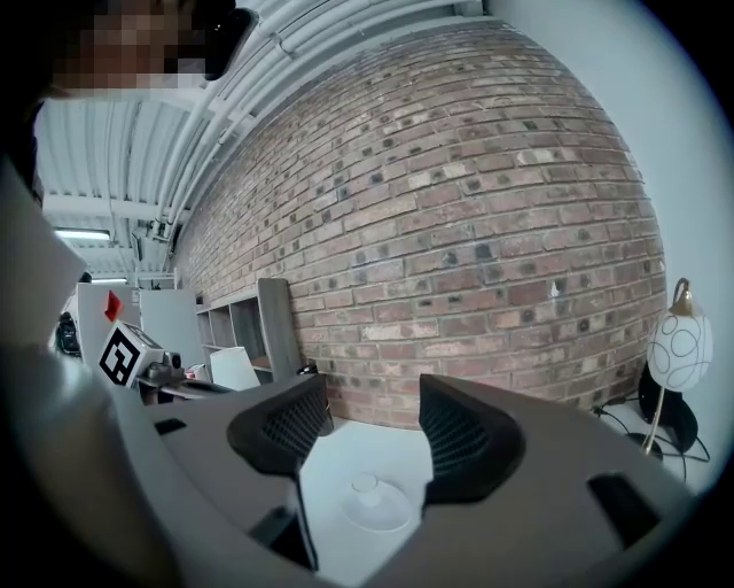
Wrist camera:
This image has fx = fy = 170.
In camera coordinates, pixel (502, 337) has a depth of 370 millimetres.
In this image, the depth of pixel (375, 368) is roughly 523 millimetres.
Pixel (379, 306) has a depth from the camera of 507 millimetres.
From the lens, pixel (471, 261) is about 396 millimetres away.
